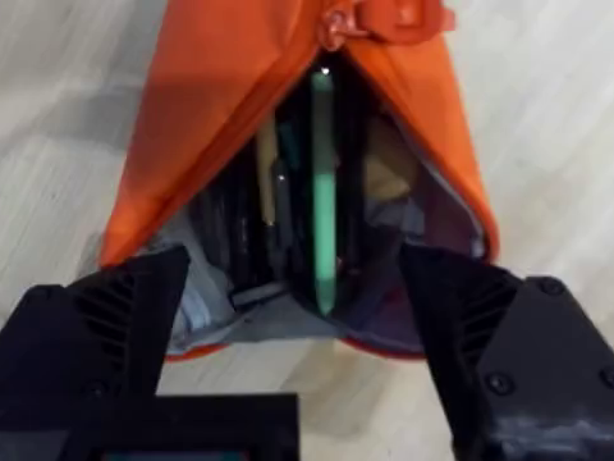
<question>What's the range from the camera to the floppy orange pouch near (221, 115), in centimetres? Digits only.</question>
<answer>15.9</answer>
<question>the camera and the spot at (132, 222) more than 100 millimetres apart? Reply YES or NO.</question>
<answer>YES</answer>
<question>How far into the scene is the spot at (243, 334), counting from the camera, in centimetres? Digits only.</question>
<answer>22.9</answer>
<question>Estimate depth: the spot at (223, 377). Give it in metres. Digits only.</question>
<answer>0.280</answer>
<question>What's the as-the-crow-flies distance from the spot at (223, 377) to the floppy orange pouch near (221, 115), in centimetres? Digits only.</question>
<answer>17.7</answer>
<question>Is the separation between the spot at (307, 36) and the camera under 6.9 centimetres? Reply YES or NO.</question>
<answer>NO</answer>
